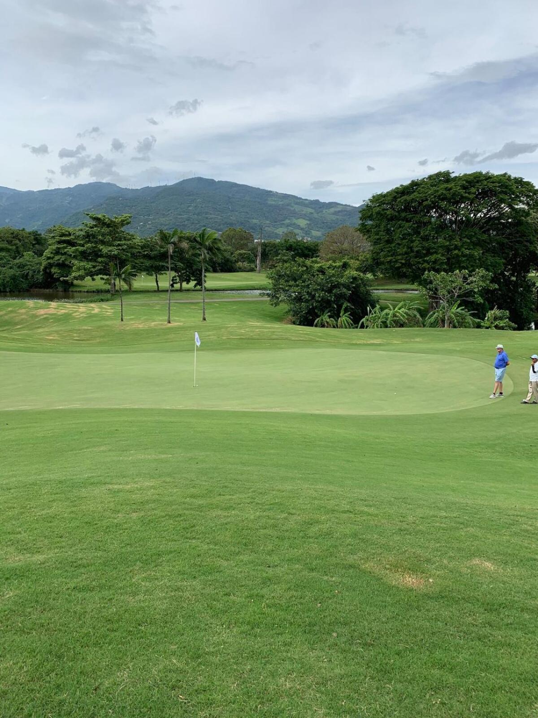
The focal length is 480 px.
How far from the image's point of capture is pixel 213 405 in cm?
1511

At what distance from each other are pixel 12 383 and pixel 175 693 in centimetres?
1767

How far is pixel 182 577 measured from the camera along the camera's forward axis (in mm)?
4605

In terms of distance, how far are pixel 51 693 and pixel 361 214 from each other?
6229cm

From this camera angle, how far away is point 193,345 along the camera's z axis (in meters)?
31.4

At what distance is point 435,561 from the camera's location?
5.23 metres

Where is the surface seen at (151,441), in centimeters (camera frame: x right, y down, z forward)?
(-243, 170, 998)

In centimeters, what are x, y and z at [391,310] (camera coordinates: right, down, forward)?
(1241, -488, 4888)

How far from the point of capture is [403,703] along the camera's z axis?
332 cm

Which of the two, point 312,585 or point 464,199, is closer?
point 312,585

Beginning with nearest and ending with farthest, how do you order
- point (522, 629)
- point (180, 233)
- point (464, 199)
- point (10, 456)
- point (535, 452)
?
point (522, 629)
point (10, 456)
point (535, 452)
point (464, 199)
point (180, 233)

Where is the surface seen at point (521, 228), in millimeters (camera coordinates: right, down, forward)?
(28417, -14726, 54406)

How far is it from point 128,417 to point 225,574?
8791mm

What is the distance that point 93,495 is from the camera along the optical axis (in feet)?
21.5

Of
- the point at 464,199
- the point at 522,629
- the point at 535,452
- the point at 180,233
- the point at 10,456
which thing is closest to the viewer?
the point at 522,629

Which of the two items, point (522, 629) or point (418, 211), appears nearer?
point (522, 629)

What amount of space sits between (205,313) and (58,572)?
48342 millimetres

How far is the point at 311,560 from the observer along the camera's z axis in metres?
5.07

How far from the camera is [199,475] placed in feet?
24.9

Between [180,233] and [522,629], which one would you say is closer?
[522,629]

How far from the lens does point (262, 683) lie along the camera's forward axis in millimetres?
3404

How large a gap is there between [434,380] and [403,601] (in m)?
15.9

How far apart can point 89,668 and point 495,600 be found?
11.7 ft
